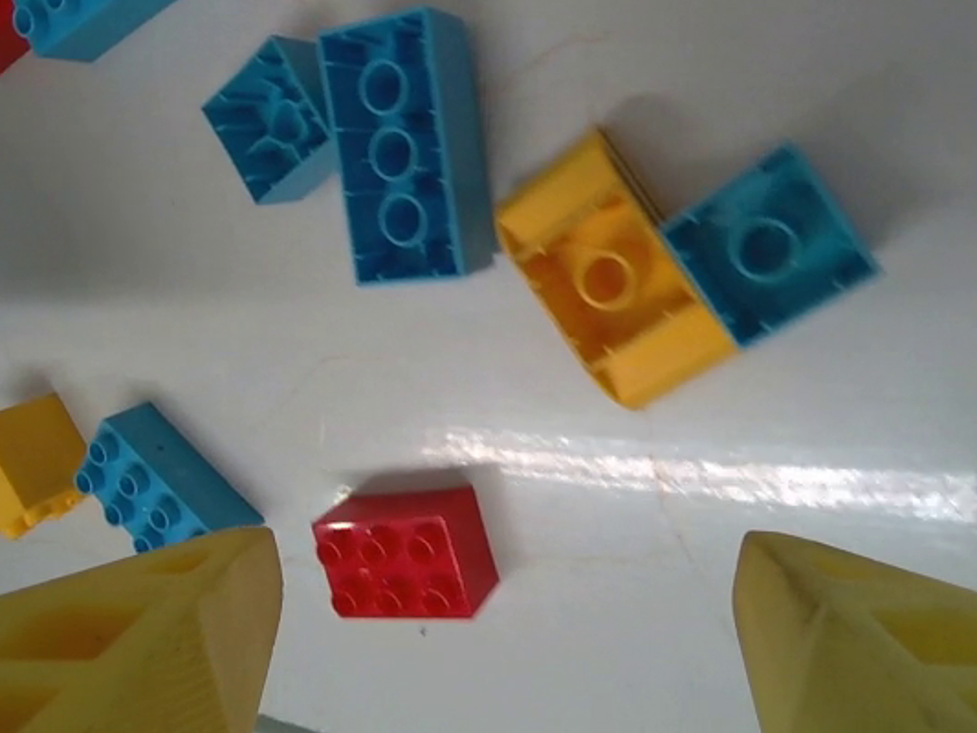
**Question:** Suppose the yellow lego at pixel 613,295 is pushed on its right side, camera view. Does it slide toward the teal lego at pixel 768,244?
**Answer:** no

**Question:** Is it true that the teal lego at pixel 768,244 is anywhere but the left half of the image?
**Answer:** yes

